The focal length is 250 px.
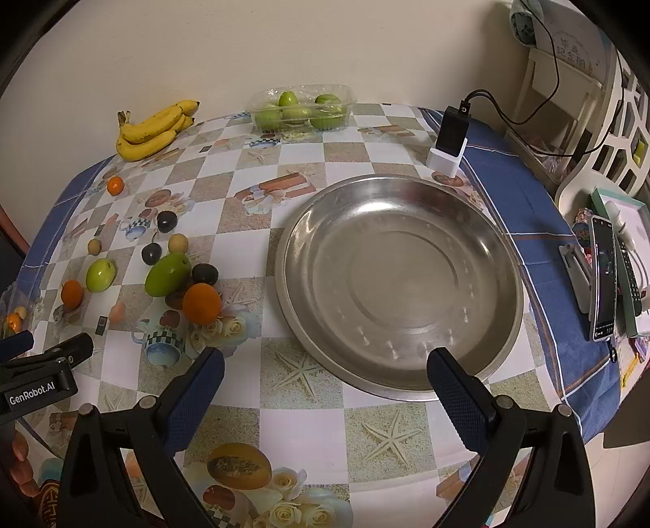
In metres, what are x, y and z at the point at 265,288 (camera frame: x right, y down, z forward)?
(-0.055, 0.008, 0.230)

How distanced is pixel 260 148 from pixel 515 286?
39.6cm

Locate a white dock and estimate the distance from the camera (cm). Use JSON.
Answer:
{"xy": [443, 162], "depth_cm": 30.1}

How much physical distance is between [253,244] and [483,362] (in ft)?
0.812

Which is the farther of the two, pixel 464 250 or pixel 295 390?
pixel 464 250

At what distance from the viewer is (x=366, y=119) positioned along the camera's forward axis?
0.401 m

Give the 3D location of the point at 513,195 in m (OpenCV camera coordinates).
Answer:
(0.304, -0.134, 0.297)

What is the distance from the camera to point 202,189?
1.021ft

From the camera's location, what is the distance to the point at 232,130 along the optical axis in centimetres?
40.8

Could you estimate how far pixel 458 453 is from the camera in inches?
5.60

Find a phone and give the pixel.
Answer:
[603,280]

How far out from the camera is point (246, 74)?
37.9 centimetres

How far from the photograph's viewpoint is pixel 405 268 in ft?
0.773

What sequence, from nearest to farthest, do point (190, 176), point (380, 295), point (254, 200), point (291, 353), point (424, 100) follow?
1. point (291, 353)
2. point (380, 295)
3. point (254, 200)
4. point (190, 176)
5. point (424, 100)

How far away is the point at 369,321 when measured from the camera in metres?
0.210

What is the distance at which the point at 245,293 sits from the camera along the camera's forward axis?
228 mm

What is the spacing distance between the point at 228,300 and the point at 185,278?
0.172ft

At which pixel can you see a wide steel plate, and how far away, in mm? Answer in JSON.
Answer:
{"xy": [400, 378], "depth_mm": 178}

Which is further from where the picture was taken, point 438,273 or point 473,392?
point 438,273

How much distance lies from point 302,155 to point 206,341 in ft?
0.936
